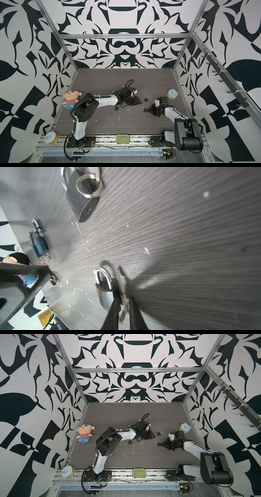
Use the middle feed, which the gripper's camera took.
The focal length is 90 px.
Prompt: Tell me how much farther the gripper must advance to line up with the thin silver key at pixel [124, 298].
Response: 0.7 centimetres

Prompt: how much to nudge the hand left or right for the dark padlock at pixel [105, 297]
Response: 2.0 centimetres left

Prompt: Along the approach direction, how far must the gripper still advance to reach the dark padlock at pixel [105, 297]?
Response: 0.7 centimetres

